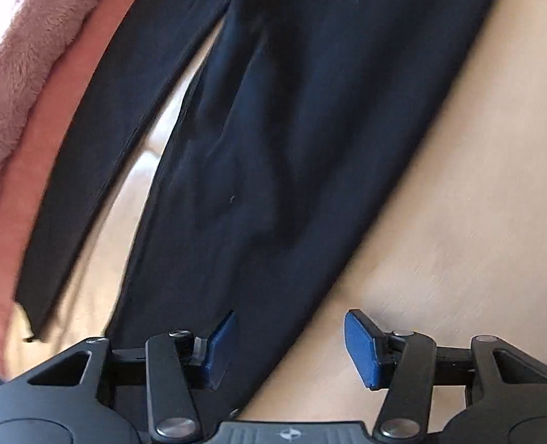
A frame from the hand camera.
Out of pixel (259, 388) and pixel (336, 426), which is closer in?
Pixel (336, 426)
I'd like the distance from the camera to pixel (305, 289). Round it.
17 cm
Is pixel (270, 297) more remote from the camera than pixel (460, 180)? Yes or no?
Yes
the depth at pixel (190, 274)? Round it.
20 cm
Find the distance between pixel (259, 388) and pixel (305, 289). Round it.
6 cm
